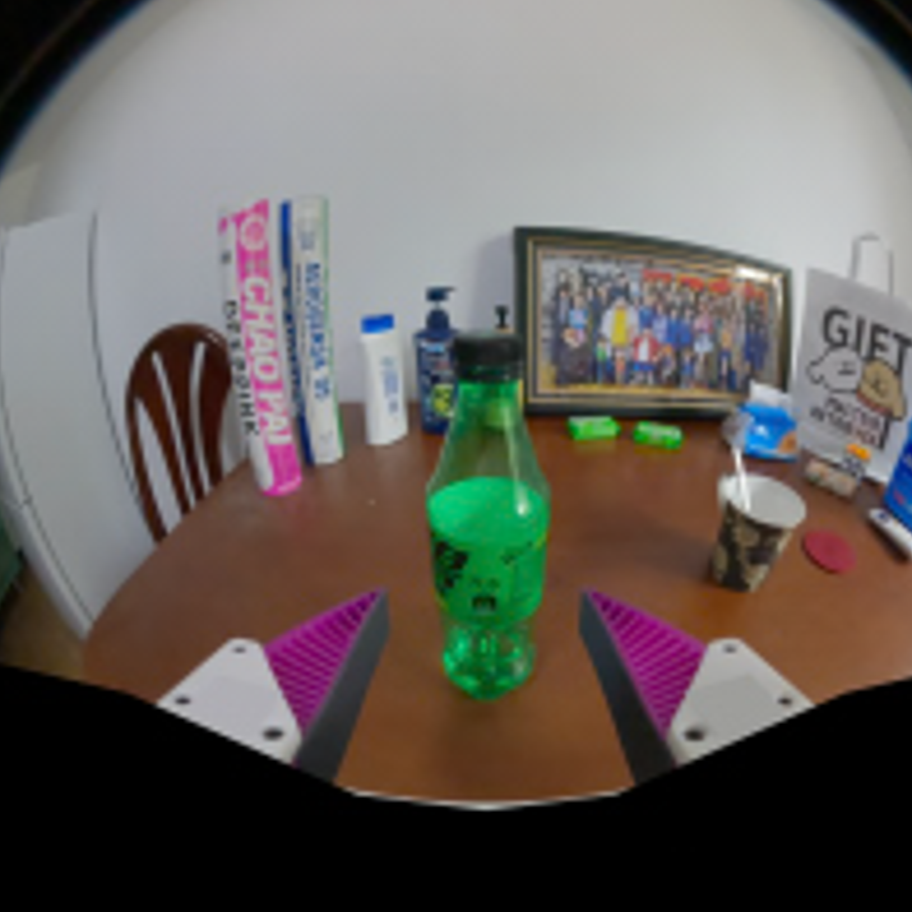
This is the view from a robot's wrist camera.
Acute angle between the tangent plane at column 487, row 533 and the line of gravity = 15 degrees
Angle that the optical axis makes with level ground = 27 degrees
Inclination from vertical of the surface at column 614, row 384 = 10 degrees
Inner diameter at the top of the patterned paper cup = 85 mm
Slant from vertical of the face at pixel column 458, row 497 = 20 degrees
